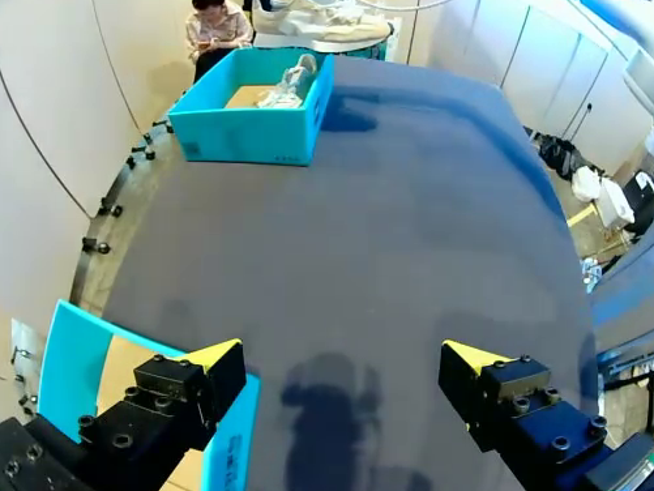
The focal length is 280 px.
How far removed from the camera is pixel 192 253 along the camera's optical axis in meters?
0.452

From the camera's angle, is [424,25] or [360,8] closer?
[360,8]

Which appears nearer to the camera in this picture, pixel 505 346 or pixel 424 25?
pixel 505 346

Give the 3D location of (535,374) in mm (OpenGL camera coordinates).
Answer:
(63, -40, -60)

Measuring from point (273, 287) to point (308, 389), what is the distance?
6.45 inches

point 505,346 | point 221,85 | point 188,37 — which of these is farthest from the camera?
point 188,37

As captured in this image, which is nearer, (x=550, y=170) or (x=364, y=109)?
(x=364, y=109)

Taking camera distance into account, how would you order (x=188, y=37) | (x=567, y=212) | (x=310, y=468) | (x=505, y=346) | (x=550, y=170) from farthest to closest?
(x=550, y=170) > (x=567, y=212) > (x=188, y=37) > (x=505, y=346) > (x=310, y=468)

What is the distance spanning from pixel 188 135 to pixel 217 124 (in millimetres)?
85

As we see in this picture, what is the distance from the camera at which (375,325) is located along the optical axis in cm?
39.1

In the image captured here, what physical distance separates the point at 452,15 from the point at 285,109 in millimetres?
1993

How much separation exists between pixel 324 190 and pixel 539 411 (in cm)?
50.3

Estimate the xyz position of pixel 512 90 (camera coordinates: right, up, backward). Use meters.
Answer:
(1.514, 1.285, -1.633)

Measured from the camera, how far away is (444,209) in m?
0.501

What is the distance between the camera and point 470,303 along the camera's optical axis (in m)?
0.403

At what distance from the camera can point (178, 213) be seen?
0.498 metres

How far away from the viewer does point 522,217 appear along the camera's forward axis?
496 millimetres

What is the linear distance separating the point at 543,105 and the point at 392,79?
75.02 inches

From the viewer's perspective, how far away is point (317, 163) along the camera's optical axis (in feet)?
1.836

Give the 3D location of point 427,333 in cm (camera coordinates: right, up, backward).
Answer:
(15.0, -13.4, -38.2)

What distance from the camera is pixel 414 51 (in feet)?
5.793

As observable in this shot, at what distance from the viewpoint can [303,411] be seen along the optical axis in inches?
12.89

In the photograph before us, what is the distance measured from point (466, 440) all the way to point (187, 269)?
526 mm
